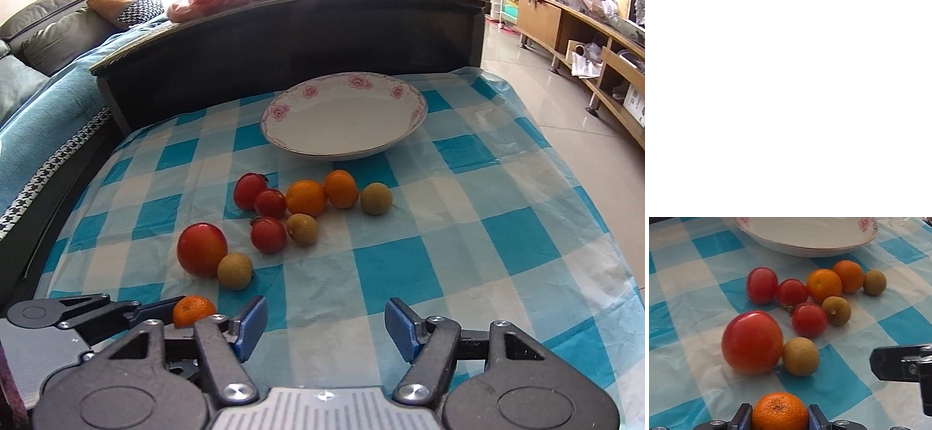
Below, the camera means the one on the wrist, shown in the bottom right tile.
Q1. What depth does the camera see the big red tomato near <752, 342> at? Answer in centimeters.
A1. About 16.8 cm.

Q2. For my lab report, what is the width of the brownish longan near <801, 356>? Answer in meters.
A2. Maybe 0.026 m.

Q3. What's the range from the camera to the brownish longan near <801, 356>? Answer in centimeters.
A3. Estimated at 17.9 cm.

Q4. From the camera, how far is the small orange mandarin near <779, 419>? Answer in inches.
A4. 5.1 in, roughly.

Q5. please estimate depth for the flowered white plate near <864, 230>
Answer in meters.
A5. It's 0.304 m away.

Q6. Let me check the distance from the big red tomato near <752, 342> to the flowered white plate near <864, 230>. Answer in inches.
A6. roughly 9.3 in

